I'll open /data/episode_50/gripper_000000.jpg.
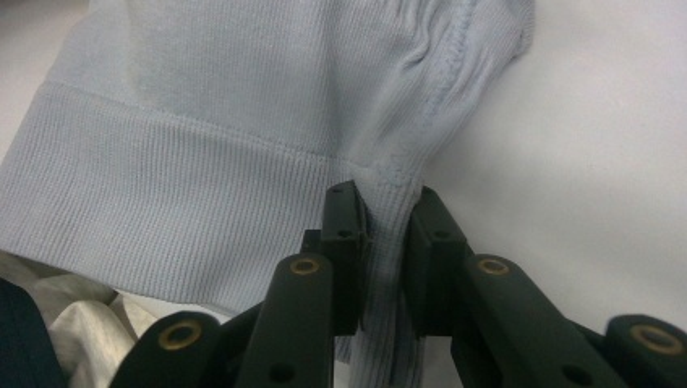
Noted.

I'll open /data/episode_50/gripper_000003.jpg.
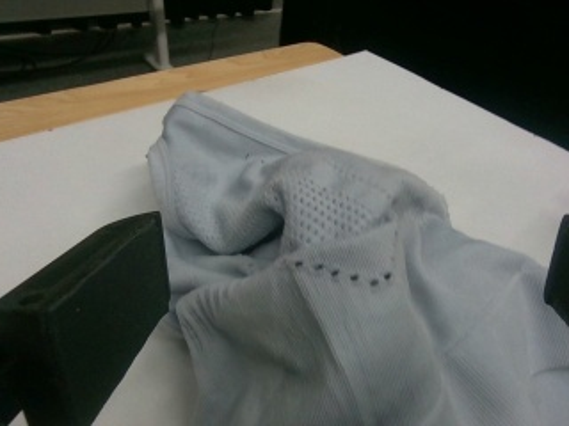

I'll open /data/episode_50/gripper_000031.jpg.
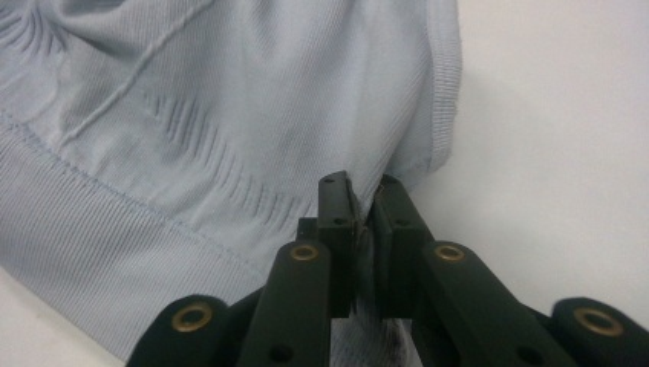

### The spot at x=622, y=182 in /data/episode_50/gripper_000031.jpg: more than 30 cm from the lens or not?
no

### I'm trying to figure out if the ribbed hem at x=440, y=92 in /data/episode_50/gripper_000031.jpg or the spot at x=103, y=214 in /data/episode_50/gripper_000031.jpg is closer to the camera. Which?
Of the ribbed hem at x=440, y=92 in /data/episode_50/gripper_000031.jpg and the spot at x=103, y=214 in /data/episode_50/gripper_000031.jpg, the one in front from the camera's view is the ribbed hem at x=440, y=92 in /data/episode_50/gripper_000031.jpg.

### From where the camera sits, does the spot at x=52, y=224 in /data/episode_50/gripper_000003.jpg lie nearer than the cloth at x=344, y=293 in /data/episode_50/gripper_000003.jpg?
no

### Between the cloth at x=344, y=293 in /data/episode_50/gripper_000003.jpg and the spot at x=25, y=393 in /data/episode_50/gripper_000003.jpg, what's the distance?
In the real scene, the cloth at x=344, y=293 in /data/episode_50/gripper_000003.jpg and the spot at x=25, y=393 in /data/episode_50/gripper_000003.jpg are separated by 8.5 cm, point to point.

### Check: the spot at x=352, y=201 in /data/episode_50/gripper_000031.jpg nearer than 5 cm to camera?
no

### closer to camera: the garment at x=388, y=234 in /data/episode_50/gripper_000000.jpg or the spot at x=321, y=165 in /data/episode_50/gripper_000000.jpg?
Of the garment at x=388, y=234 in /data/episode_50/gripper_000000.jpg and the spot at x=321, y=165 in /data/episode_50/gripper_000000.jpg, the one in front from the camera's view is the garment at x=388, y=234 in /data/episode_50/gripper_000000.jpg.

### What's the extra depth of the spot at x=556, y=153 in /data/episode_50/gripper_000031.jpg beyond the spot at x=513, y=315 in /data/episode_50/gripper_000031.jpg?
Seen from the camera, the spot at x=556, y=153 in /data/episode_50/gripper_000031.jpg lies further off than the spot at x=513, y=315 in /data/episode_50/gripper_000031.jpg by about 11.7 cm.

